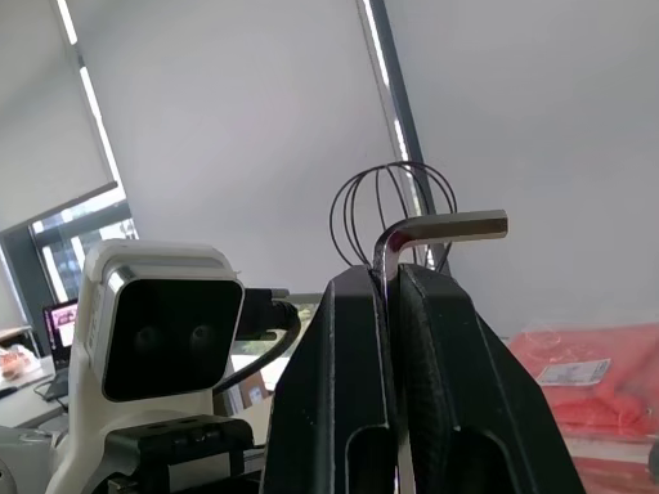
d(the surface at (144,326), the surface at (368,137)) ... 94 centimeters
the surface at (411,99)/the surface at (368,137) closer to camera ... the surface at (411,99)
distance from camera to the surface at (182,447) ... 14 centimeters
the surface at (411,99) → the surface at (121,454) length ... 84 centimeters
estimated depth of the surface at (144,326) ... 14 centimeters
